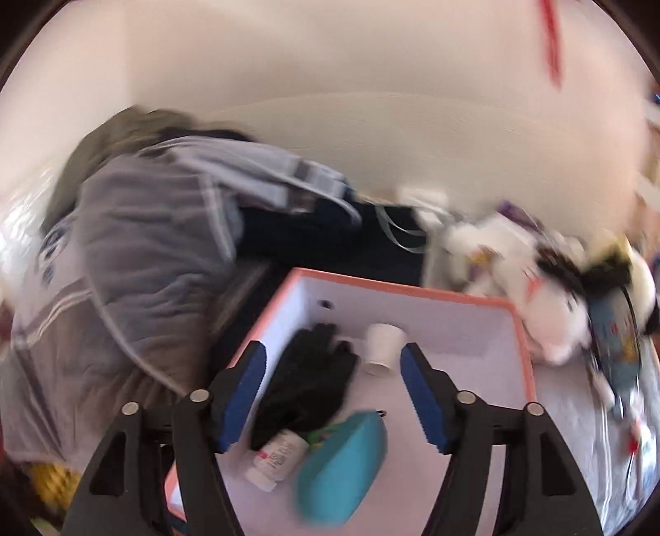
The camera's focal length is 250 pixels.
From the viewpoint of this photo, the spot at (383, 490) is 216 millimeters away.
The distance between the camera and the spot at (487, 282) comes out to 400 millimeters.
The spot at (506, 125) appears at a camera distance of 487 millimeters.
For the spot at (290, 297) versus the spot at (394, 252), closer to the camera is the spot at (290, 297).
